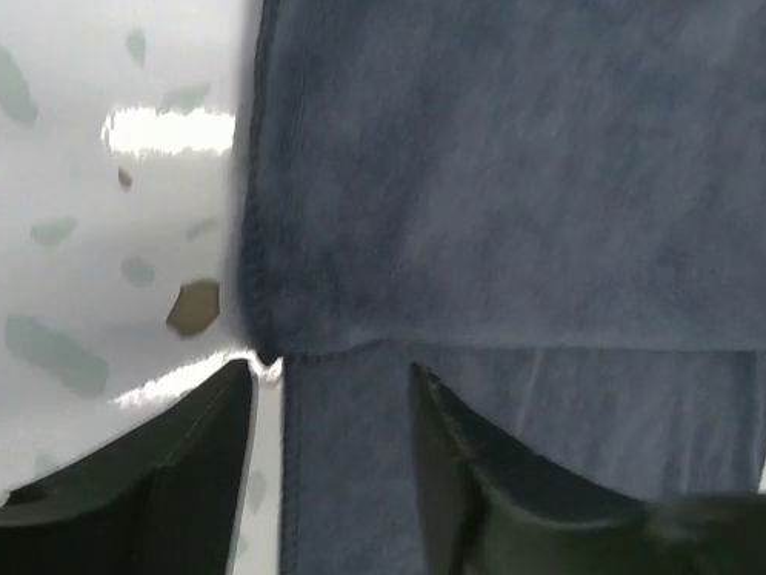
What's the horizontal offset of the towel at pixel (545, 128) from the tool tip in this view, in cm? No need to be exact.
8 to the right
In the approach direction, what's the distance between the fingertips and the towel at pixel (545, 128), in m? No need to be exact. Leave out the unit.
0.11
